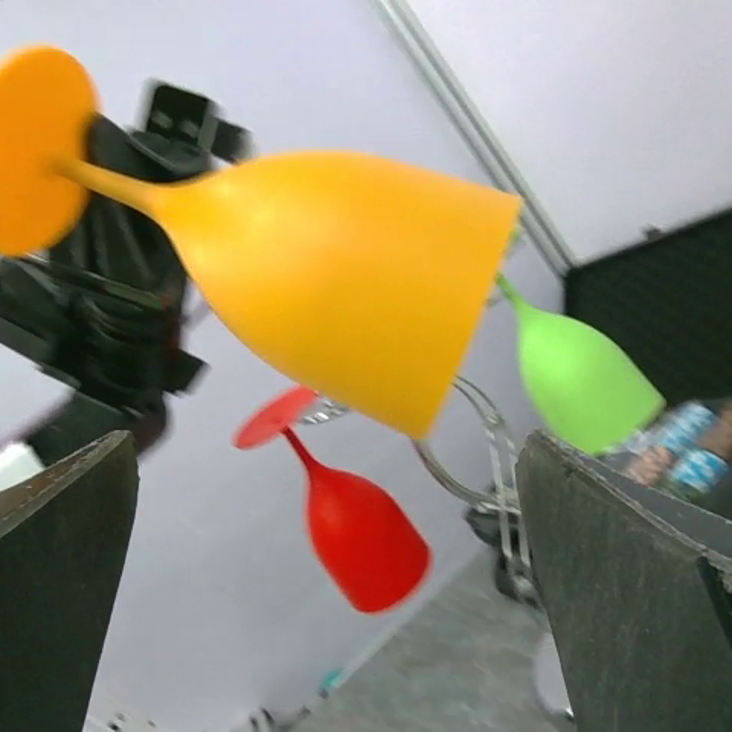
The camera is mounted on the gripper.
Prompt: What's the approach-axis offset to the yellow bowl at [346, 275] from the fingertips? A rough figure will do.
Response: Looks like 6 cm.

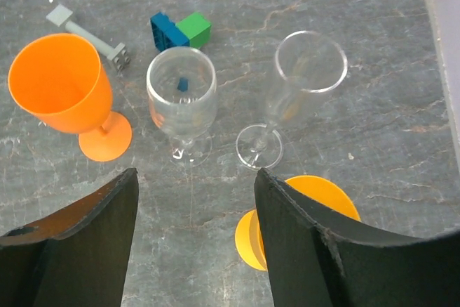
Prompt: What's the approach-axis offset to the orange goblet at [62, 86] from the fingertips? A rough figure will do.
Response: Looks like 17 cm.

